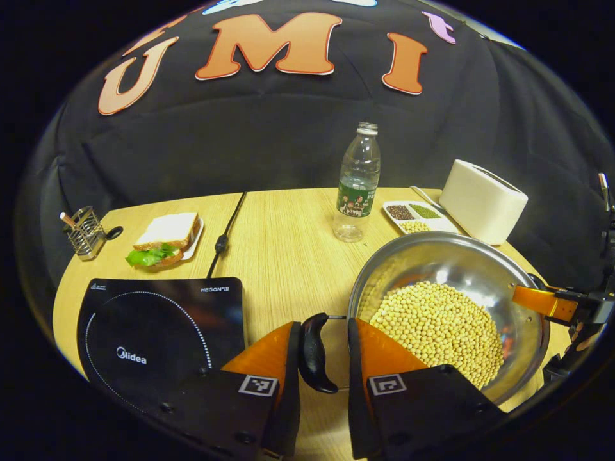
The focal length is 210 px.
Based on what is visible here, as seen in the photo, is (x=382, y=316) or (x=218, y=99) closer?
(x=382, y=316)

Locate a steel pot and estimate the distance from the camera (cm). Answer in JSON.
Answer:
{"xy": [463, 269], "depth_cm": 23.2}

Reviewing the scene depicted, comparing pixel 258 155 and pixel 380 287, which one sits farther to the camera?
pixel 258 155

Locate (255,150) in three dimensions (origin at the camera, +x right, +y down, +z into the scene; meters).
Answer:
(-0.140, -0.243, 0.498)

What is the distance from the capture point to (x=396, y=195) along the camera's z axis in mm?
551

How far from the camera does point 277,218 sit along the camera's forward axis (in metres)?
0.433

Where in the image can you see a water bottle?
(357, 182)

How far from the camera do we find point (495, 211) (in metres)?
0.290

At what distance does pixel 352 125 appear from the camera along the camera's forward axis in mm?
466

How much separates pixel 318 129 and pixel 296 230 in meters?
0.305

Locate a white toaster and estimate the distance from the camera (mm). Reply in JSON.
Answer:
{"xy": [482, 198], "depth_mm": 322}

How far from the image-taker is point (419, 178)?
1.999 feet

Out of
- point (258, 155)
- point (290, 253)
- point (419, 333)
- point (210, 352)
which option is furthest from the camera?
point (258, 155)

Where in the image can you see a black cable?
(223, 238)

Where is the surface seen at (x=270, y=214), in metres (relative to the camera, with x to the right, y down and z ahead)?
(-0.083, -0.039, 0.445)

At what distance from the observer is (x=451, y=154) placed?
0.552 meters

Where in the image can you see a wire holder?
(84, 232)

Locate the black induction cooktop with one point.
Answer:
[155, 333]

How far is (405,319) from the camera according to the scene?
207 millimetres

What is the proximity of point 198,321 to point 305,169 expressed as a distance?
48.7 cm

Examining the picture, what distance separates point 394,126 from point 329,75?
246 millimetres

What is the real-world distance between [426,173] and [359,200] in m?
0.463

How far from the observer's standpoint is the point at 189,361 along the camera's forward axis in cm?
12.7
